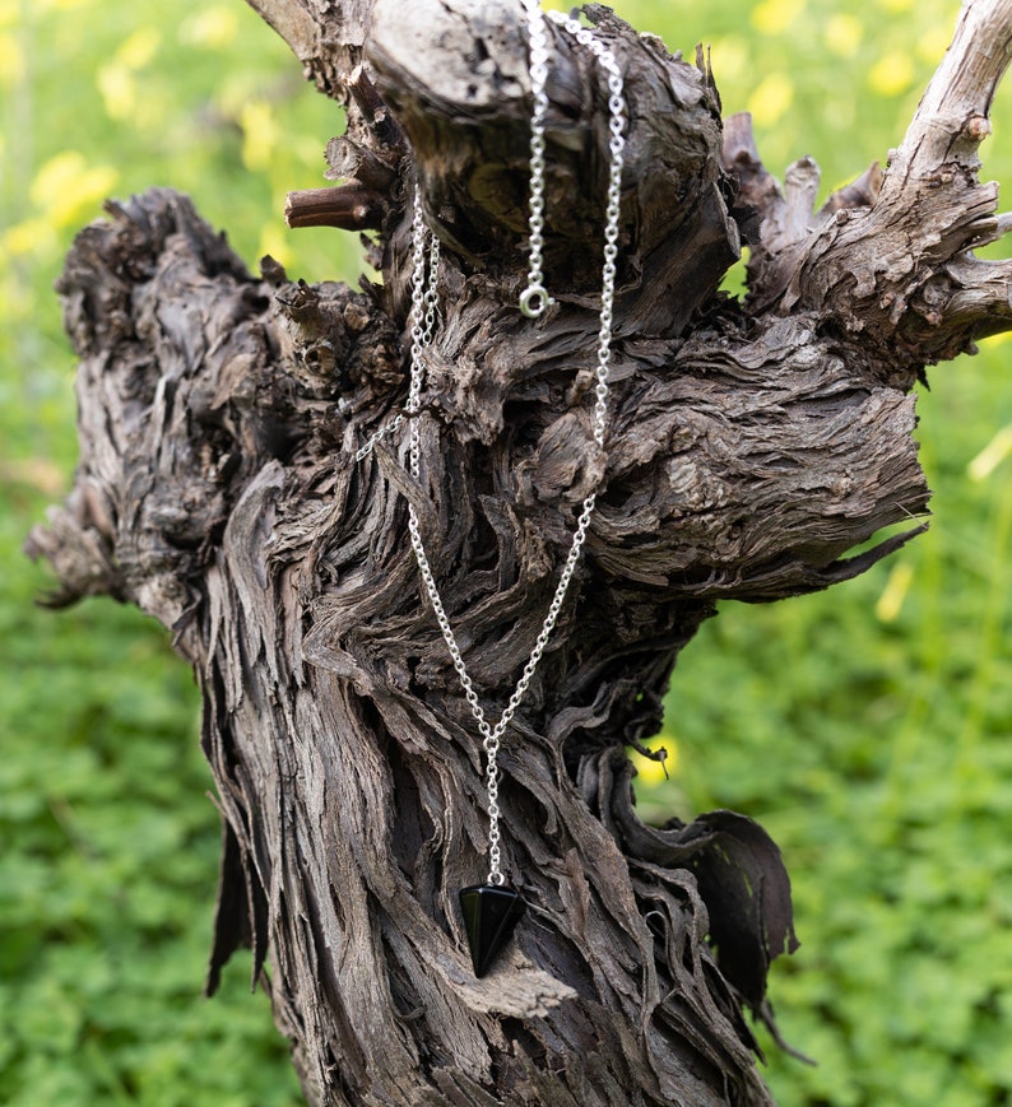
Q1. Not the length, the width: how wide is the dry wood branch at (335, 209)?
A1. Close to 0.4 inches.

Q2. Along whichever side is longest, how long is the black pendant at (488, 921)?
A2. Best guess, 0.9 inches.

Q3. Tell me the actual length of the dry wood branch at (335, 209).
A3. 1.0 inches or so.

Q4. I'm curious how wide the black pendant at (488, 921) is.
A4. roughly 0.5 inches

